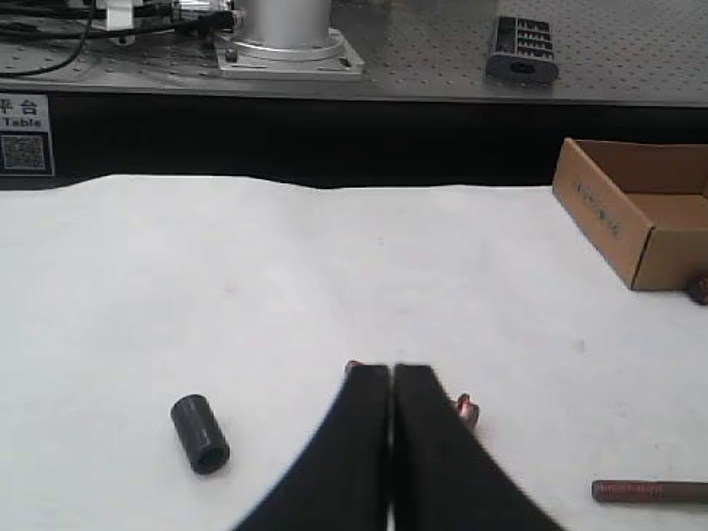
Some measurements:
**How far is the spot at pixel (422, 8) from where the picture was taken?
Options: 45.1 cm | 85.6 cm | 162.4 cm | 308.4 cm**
85.6 cm

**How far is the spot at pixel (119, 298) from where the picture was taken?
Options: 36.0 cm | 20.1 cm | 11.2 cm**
36.0 cm

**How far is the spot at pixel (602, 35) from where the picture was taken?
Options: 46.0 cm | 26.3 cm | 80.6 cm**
80.6 cm

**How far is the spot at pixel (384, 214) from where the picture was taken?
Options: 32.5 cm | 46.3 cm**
46.3 cm

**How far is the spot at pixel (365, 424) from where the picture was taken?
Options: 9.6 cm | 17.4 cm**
9.6 cm

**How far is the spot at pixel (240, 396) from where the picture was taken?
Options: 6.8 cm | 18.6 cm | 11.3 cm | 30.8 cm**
30.8 cm

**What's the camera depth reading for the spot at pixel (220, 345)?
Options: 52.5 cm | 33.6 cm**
33.6 cm

